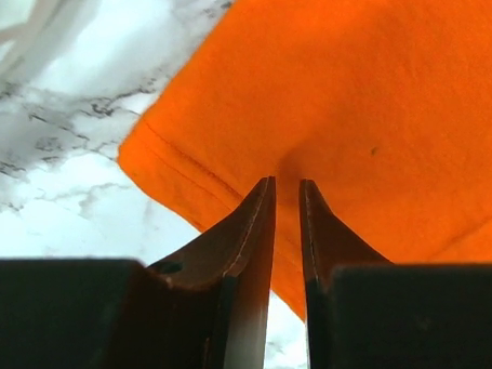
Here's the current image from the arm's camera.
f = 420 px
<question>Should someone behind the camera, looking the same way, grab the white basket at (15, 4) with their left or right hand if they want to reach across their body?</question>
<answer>right</answer>
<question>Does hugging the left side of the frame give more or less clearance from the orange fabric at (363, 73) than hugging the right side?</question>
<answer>more</answer>
